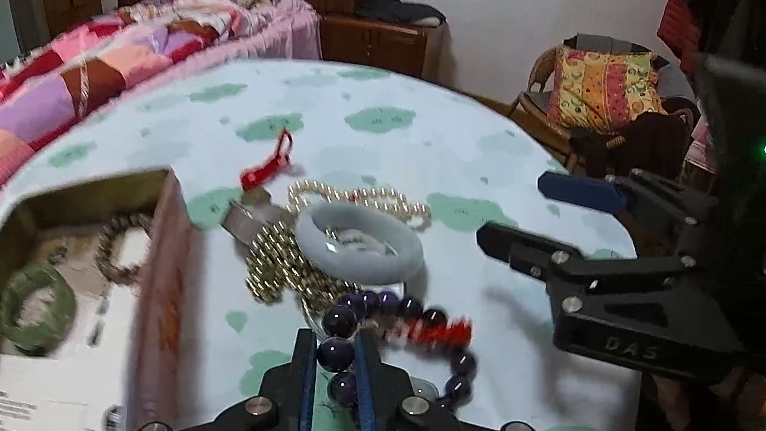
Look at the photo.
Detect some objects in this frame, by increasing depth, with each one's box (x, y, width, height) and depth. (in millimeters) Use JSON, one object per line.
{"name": "red tassel", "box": [402, 319, 70, 28], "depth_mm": 146}
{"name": "pale jade bangle", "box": [295, 202, 129, 83], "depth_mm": 162}
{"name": "brown bead bracelet", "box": [95, 213, 56, 72], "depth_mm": 184}
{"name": "pearl necklace", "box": [288, 179, 143, 50], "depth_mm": 233}
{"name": "red tassel", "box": [240, 127, 53, 64], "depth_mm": 252}
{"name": "brown wooden nightstand", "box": [321, 14, 125, 68], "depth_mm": 1312}

